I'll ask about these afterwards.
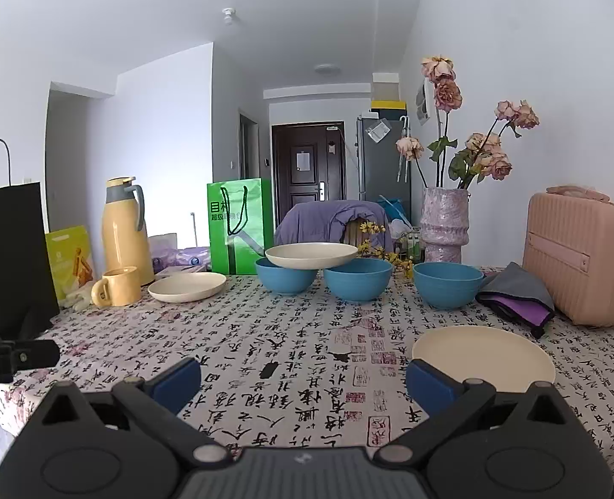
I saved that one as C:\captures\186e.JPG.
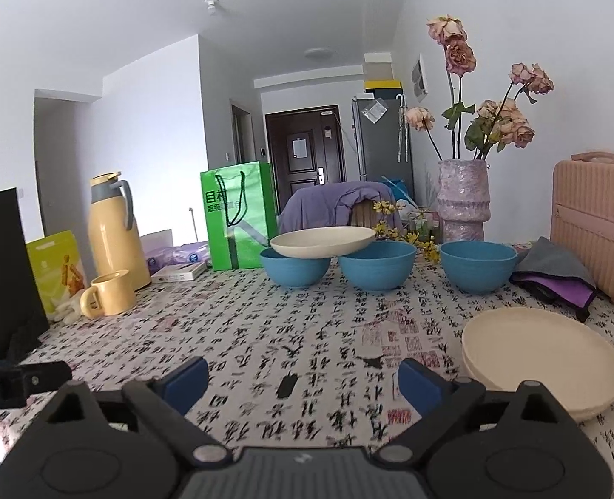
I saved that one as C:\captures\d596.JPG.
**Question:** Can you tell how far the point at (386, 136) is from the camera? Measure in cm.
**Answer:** 306 centimeters

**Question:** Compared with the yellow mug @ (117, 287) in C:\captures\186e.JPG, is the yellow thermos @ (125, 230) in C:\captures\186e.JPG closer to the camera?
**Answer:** no

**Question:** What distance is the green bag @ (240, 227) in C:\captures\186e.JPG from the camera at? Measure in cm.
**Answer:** 87 centimeters

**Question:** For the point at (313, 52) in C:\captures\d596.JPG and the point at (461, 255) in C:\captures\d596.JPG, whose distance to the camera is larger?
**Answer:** the point at (313, 52) in C:\captures\d596.JPG

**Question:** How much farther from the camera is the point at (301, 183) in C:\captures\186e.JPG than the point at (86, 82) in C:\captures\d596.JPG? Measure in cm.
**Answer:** 258 centimeters

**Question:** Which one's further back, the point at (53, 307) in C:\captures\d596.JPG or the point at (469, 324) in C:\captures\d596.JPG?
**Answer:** the point at (53, 307) in C:\captures\d596.JPG

